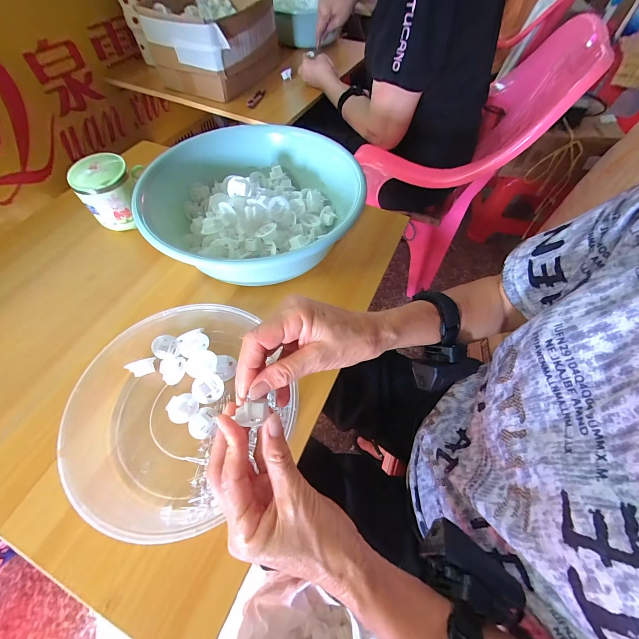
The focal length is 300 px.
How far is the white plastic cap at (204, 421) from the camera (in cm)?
32.0
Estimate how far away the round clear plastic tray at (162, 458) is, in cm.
31.1
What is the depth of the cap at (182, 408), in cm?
32.5
